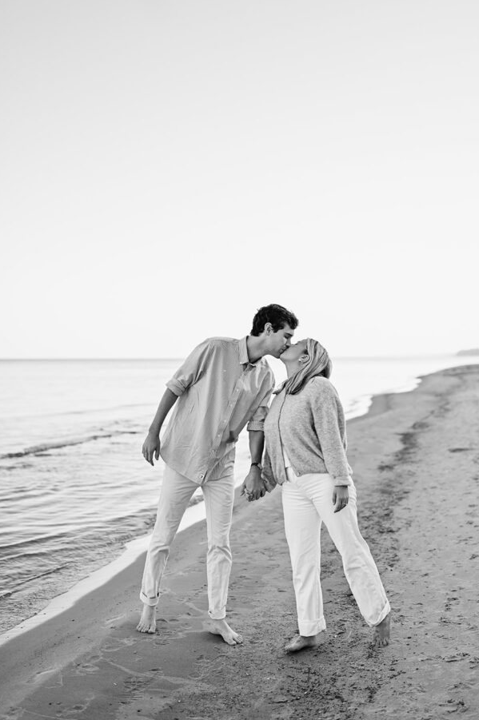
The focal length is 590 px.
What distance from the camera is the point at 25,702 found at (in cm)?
322

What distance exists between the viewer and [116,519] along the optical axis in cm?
787

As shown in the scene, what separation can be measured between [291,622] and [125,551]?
2813 mm

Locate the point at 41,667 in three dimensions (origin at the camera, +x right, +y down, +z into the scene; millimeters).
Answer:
(-1252, 1946, 3705)

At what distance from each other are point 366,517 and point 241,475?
13.0 ft

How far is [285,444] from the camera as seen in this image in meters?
3.66

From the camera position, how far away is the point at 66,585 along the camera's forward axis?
17.9ft

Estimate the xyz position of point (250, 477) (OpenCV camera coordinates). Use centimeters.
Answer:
(7, 78, 389)

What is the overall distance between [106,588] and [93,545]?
155 cm

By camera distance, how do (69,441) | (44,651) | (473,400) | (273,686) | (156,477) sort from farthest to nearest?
(473,400)
(69,441)
(156,477)
(44,651)
(273,686)

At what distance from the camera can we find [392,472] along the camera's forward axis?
9.70 m

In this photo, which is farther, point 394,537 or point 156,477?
point 156,477

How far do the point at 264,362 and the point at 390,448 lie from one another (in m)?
8.77

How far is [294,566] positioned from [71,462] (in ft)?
32.1

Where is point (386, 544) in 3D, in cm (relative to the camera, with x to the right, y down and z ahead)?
(147, 185, 586)

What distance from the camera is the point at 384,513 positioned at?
7.09 m

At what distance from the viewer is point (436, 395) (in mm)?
25797

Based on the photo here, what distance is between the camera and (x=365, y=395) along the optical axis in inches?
1218

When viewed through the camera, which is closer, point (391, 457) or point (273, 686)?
point (273, 686)

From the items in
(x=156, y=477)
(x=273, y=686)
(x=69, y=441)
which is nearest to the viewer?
(x=273, y=686)

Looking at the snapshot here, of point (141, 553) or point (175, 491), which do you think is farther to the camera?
point (141, 553)

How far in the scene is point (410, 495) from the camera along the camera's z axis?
7.94 meters

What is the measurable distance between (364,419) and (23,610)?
46.6ft
